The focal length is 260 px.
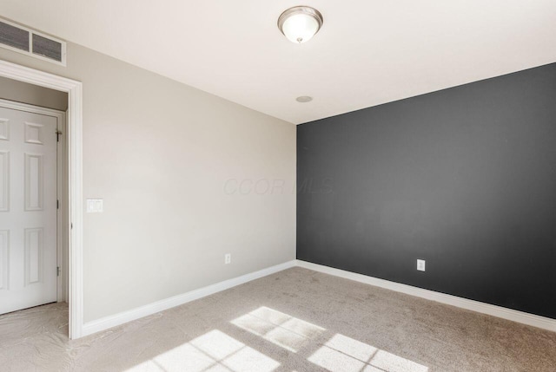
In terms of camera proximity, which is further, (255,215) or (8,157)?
(255,215)

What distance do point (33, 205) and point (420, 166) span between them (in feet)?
14.4

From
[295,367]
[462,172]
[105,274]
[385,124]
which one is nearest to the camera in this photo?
[295,367]

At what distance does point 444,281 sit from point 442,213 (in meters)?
0.77

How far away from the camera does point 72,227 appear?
2.19 m

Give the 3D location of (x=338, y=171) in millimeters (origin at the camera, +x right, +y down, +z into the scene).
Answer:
(914, -224, 3955)

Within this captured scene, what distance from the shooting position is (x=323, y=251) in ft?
13.5

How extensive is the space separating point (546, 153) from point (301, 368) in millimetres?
2902

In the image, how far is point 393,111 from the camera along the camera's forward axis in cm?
342

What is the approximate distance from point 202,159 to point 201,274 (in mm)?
1364

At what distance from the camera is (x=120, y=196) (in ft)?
8.05

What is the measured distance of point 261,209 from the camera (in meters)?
3.88

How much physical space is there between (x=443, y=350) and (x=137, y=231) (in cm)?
286

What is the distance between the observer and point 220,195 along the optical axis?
10.9ft

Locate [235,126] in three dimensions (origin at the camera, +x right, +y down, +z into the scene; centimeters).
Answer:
(-57, -81, 351)

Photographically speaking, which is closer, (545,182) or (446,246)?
(545,182)

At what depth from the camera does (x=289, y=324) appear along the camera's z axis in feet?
8.06

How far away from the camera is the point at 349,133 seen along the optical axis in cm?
384

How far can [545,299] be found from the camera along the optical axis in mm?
2420

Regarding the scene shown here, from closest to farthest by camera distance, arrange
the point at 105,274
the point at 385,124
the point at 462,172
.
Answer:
the point at 105,274
the point at 462,172
the point at 385,124

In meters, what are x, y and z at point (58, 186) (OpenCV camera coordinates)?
(-2.45, 0.00, 2.92)

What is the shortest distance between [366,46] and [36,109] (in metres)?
3.35

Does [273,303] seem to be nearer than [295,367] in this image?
No
